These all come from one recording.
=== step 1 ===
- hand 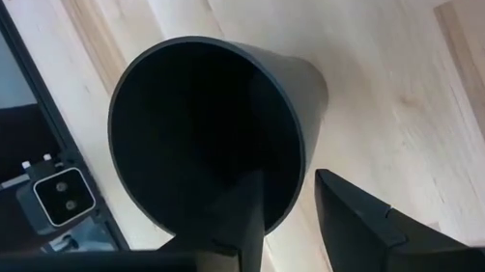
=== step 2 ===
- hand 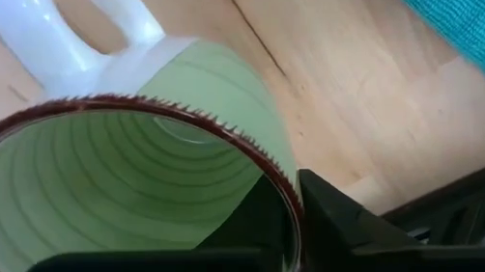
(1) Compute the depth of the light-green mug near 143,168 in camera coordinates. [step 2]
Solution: about 0.140 metres
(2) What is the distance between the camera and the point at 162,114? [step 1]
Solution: about 0.149 metres
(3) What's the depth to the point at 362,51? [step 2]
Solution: about 0.172 metres
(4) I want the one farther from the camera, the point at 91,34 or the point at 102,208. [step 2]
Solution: the point at 91,34
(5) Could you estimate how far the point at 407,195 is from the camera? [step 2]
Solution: about 0.225 metres
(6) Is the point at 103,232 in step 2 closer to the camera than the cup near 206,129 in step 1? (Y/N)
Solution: Y
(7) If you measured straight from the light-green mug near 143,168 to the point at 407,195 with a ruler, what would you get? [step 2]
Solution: about 0.188 metres
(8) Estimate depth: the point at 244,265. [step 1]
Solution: about 0.063 metres
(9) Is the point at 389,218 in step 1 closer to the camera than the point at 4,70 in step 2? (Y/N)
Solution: Y
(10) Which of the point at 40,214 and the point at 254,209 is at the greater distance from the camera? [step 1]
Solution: the point at 40,214
